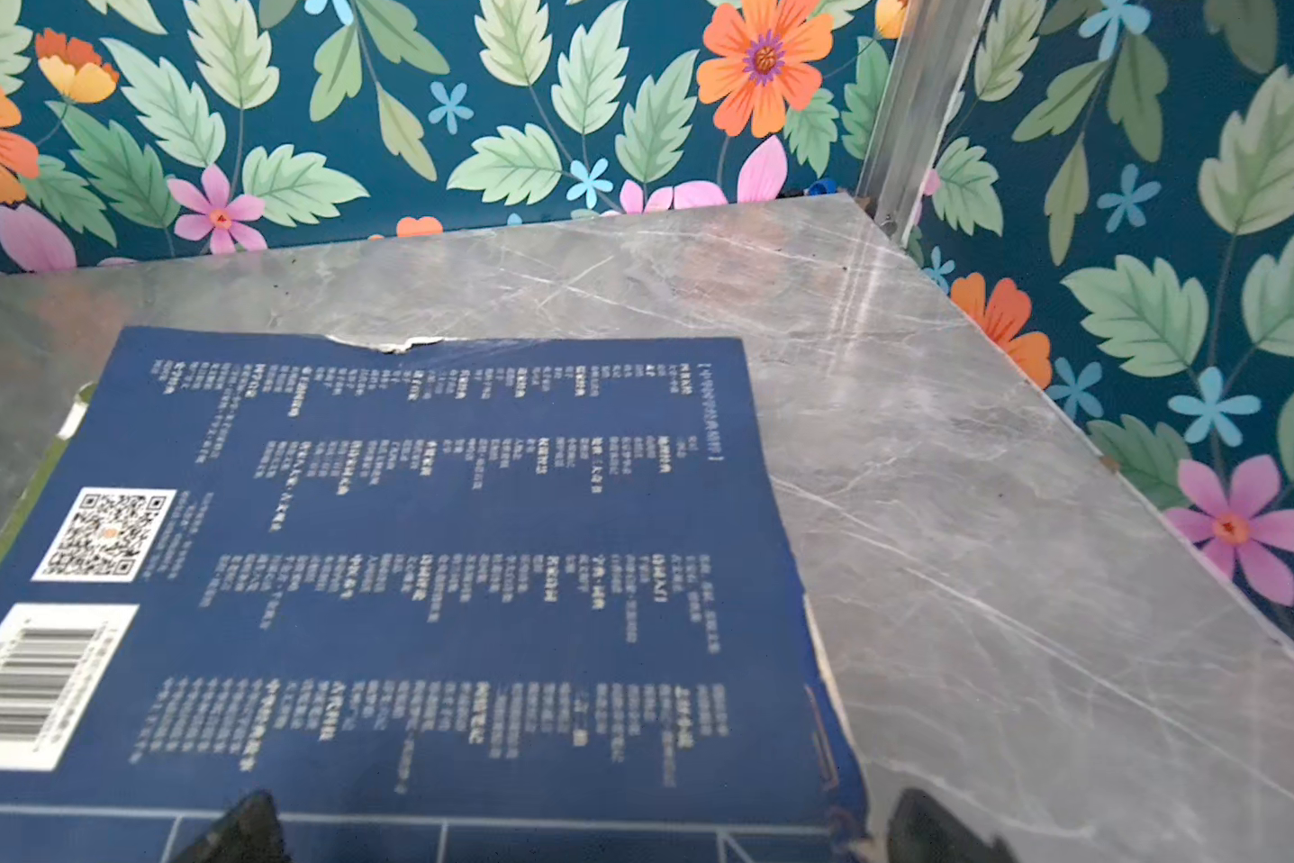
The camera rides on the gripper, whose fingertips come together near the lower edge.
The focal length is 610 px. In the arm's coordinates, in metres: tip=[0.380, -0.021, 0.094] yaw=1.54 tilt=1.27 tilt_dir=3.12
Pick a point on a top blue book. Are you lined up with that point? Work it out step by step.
Top blue book: at (424, 588)
Where the gripper would land, going straight down: (574, 849)
Offset right in the image: about -0.035 m
Offset up in the image: about 0.050 m
Image right, in the arm's axes = (cos(yaw), sin(yaw)) = (cos(1.54), sin(1.54)) = (0.031, 1.000)
Image up, in the arm's axes = (-sin(yaw), cos(yaw)) = (-1.000, 0.031)
Move = offset right * image right + offset up * image up = -0.035 * (0.031, 1.000) + 0.050 * (-1.000, 0.031) = (-0.051, -0.033) m
New position = tip + move = (0.380, -0.021) + (-0.051, -0.033) = (0.329, -0.054) m
Distance to move = sqrt((-0.051)^2 + (-0.033)^2) = 0.061 m
Lined up (within 0.02 m)? 0.061 >= 0.02, so no
